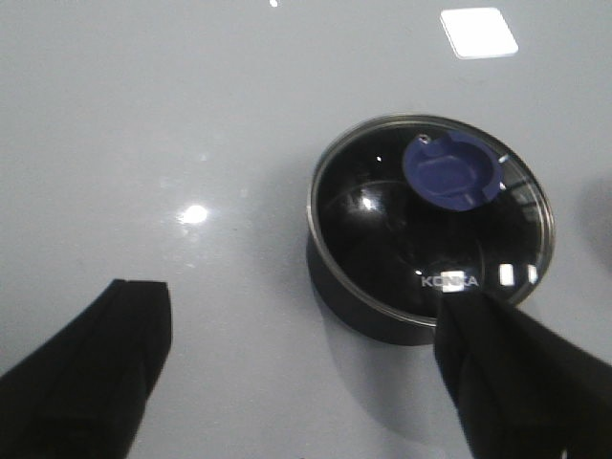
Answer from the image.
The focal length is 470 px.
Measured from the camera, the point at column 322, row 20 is 55.6 cm away.
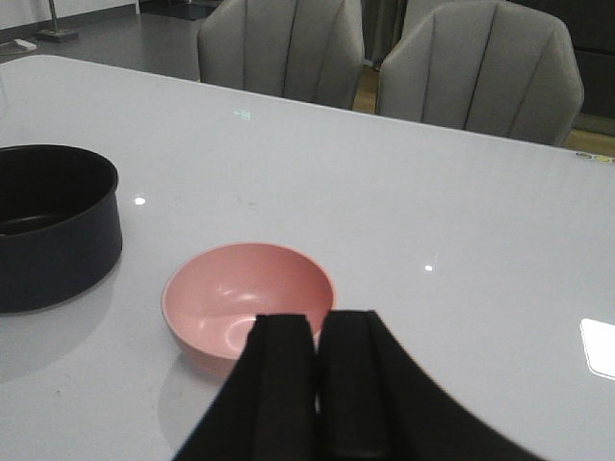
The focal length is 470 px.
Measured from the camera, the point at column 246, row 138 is 76.7 cm away.
